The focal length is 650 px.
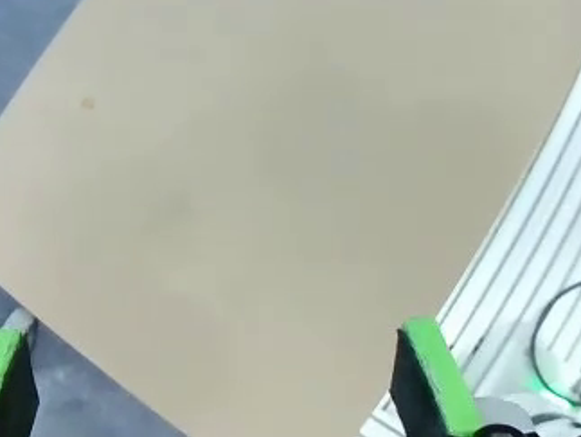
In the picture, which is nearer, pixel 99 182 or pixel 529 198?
pixel 99 182

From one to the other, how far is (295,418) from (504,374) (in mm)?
303

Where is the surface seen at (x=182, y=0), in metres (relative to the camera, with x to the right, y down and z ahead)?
(-0.135, -0.278, 0.797)

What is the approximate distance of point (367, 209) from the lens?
0.742 meters

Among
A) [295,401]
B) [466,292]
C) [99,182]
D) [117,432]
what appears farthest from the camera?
[117,432]

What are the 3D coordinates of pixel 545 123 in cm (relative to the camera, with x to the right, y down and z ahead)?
(30.5, -10.7, 73.2)

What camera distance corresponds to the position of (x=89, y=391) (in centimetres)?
165.3

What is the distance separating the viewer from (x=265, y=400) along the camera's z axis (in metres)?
0.727

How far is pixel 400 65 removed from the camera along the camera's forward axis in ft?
2.491

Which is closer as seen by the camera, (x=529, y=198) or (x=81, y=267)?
(x=81, y=267)

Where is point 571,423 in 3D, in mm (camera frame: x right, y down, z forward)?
(303, 222, 638)

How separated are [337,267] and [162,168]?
238 mm

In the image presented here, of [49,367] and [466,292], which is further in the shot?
[49,367]

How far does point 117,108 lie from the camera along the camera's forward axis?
2.588 ft

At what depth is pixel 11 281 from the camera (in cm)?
77.5

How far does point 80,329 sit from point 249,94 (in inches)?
13.86

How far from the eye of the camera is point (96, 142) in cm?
78.6

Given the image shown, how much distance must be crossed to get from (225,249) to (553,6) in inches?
19.83

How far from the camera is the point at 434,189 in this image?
0.737 metres

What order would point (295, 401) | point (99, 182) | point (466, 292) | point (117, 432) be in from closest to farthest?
point (295, 401) < point (99, 182) < point (466, 292) < point (117, 432)

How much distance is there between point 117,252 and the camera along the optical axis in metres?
0.765

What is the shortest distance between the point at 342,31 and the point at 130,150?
298 millimetres

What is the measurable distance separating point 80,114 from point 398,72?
0.400 m
